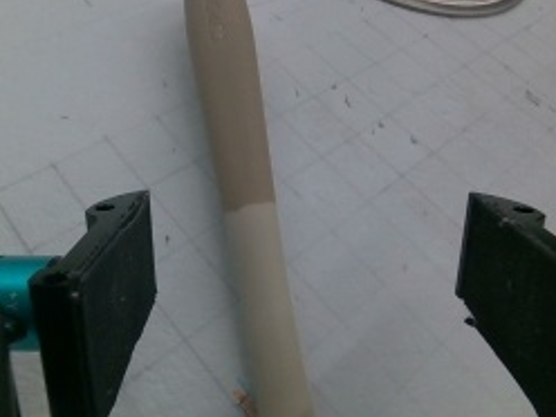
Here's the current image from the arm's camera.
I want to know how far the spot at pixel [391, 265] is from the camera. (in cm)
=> 15.8 cm
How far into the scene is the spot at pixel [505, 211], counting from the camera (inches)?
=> 3.7 in
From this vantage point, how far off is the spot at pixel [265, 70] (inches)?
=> 7.8 in
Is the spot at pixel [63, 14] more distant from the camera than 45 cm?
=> no
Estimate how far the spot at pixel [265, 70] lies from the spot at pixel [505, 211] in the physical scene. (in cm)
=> 12.7 cm
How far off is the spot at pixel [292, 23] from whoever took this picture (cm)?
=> 21.9 cm
